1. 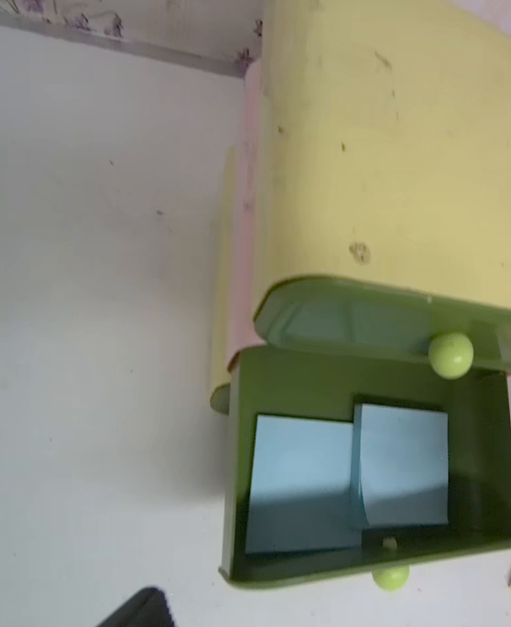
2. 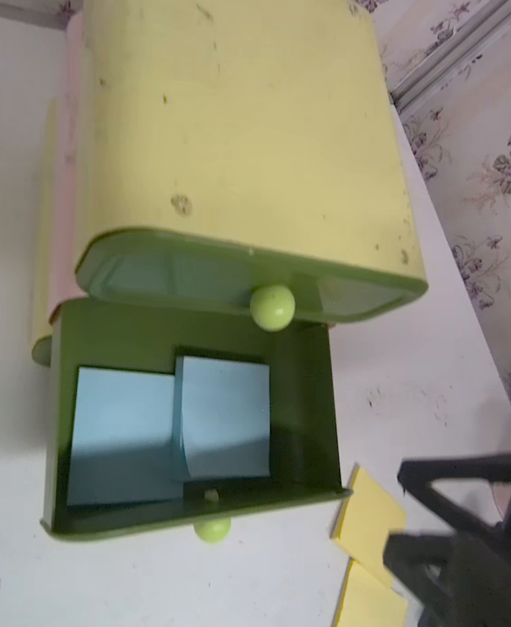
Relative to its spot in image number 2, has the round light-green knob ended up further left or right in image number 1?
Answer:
right
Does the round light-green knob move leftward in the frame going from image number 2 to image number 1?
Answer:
no
